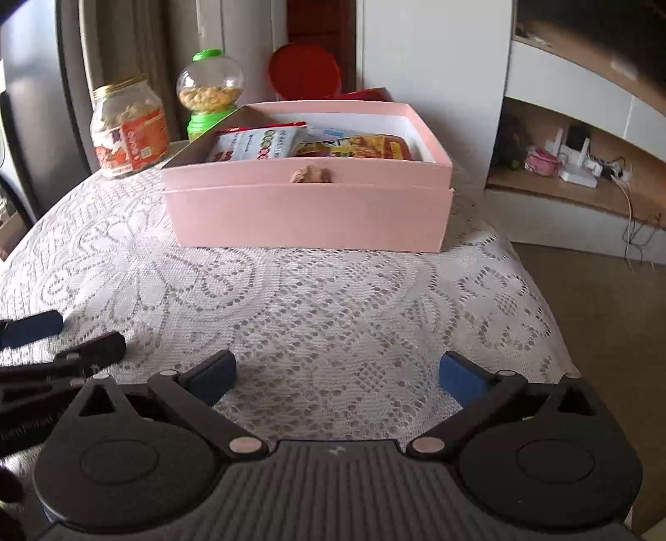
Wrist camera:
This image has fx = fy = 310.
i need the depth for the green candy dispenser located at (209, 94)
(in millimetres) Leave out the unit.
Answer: 289
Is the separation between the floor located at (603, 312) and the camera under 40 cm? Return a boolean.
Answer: false
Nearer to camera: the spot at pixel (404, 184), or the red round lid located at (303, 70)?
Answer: spot at pixel (404, 184)
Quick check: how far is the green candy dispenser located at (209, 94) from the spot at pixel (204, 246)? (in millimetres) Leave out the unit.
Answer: 205
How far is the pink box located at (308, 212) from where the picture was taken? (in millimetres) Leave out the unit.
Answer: 197
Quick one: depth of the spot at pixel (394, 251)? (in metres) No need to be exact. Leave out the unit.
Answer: 0.21
